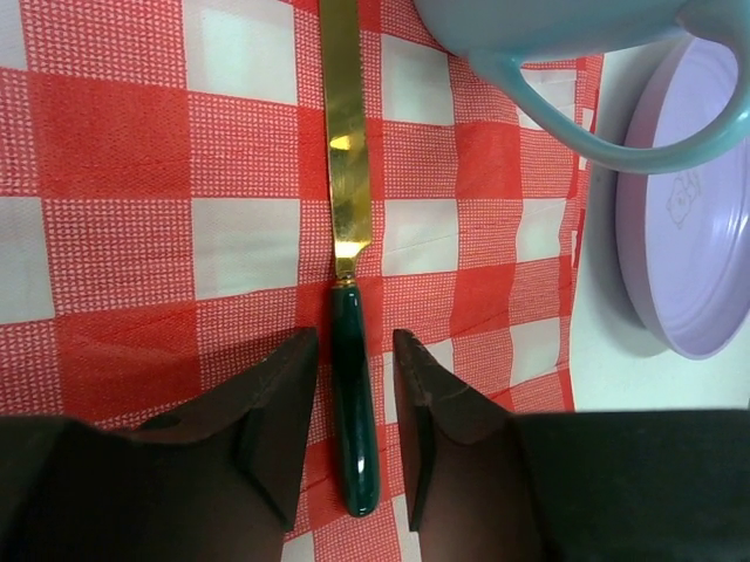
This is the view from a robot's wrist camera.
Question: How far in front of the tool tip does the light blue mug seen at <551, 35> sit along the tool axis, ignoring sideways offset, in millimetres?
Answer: 55 millimeters

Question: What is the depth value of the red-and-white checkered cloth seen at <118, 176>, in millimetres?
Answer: 111 millimeters

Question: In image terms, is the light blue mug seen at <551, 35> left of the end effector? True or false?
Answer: false

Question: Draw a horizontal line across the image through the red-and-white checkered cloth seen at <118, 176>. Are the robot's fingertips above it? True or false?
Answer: false

